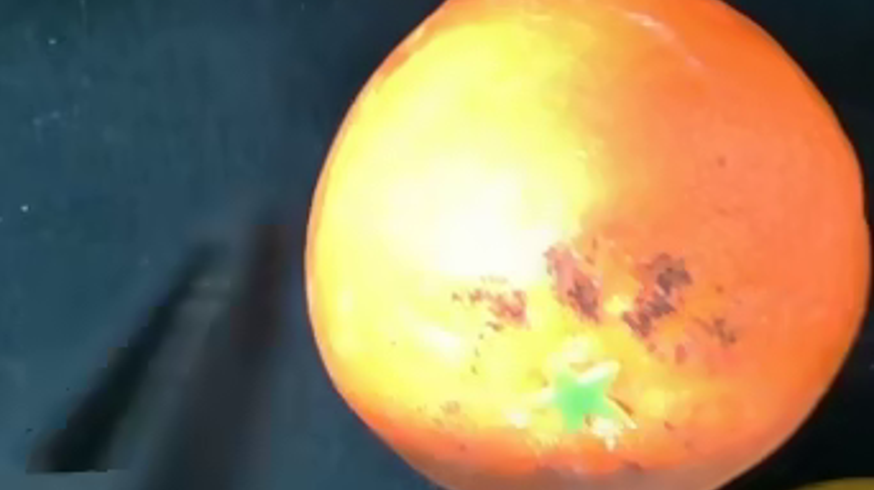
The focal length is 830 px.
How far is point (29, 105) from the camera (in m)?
0.141
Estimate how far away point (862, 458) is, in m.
0.172
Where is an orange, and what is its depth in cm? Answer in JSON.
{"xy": [589, 236], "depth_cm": 7.7}
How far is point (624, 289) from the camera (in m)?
0.078
